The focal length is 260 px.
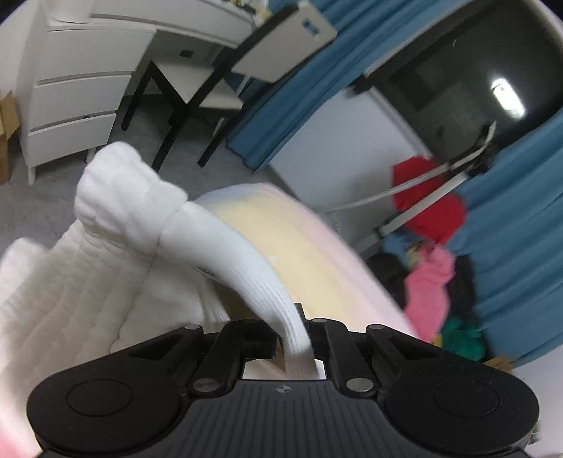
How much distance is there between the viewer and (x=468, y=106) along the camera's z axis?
1239 mm

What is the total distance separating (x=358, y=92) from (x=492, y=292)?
1656 mm

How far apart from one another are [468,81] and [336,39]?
944 millimetres

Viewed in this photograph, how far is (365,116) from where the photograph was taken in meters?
1.542

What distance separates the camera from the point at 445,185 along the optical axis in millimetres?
934

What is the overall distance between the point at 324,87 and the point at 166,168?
1.126 m

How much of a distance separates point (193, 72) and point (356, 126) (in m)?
1.092

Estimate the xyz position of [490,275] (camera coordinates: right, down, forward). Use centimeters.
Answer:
(139.7, 18.9, 135.8)

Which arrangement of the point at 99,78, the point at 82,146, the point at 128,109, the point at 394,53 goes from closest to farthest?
the point at 99,78 < the point at 82,146 < the point at 128,109 < the point at 394,53

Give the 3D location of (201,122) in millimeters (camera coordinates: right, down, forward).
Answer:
(-569, -865, 1622)

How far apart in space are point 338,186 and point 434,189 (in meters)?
0.775

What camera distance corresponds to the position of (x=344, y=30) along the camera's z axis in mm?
1278

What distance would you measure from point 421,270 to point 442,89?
1.239 m

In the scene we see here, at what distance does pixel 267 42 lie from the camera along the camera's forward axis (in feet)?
2.590

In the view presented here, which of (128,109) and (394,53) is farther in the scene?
(394,53)

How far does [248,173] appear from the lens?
167.8cm

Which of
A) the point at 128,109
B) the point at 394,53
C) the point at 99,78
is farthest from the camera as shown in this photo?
the point at 394,53

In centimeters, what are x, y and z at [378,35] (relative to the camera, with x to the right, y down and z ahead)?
(61.0, -135.1, 118.5)

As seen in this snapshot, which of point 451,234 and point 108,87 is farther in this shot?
point 451,234

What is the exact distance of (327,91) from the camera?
150.9 centimetres

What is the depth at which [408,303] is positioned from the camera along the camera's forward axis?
44.53 inches

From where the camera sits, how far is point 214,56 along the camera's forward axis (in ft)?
4.602

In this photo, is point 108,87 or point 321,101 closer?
point 108,87
